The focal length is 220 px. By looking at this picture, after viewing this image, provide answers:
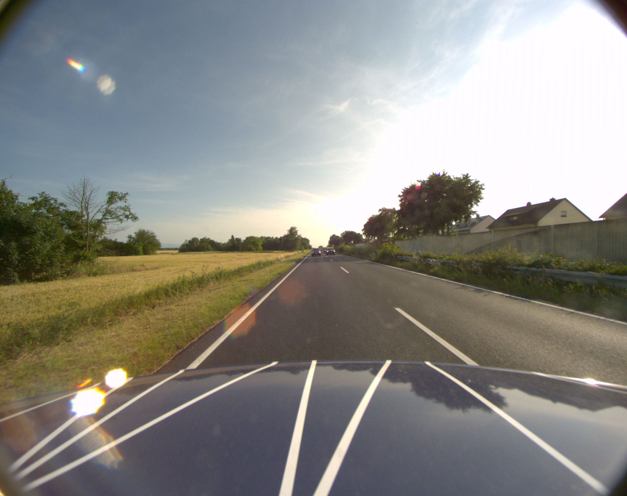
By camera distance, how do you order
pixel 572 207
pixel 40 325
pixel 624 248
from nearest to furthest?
pixel 40 325 < pixel 624 248 < pixel 572 207

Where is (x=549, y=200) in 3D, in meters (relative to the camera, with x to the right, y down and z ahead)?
(45.21, -9.58, 42.42)

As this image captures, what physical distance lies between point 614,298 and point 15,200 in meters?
29.2

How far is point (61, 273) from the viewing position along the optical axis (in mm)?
18652

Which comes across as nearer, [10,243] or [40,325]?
[40,325]

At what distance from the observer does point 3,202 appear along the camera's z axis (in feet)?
46.9

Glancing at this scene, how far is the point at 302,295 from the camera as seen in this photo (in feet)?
25.7

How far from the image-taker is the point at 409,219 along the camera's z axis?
4618 centimetres

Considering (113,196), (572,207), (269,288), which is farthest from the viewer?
(572,207)

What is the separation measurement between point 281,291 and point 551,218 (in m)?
54.9

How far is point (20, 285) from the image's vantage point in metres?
13.4

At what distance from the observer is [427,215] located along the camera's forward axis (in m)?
45.5

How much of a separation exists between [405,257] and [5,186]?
29997mm

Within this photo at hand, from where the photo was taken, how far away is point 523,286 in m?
7.53

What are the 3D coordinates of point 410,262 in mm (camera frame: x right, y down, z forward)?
(7050, 906, 16147)

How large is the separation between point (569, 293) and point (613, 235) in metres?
15.1

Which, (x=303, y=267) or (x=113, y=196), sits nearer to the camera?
(x=303, y=267)

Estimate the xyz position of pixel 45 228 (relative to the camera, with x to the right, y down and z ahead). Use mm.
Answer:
(-19291, -1587, 15752)

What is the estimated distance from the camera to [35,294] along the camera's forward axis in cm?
1031

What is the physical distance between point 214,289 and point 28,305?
669 centimetres

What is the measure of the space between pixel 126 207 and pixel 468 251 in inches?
1694

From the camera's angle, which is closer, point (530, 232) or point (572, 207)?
point (530, 232)

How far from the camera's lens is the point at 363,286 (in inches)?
364
